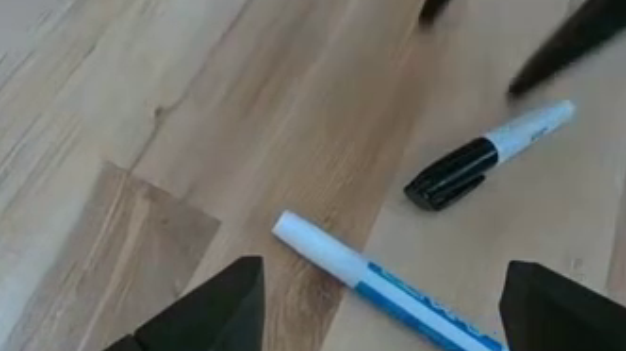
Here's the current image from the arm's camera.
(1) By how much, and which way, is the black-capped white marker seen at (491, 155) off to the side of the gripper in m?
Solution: 0.046 to the right
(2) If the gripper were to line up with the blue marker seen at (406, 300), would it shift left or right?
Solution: right
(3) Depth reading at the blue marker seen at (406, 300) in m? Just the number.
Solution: 0.186
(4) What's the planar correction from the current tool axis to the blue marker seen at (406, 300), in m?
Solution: 0.012 to the right, then 0.042 down
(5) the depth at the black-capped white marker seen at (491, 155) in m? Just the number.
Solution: 0.216
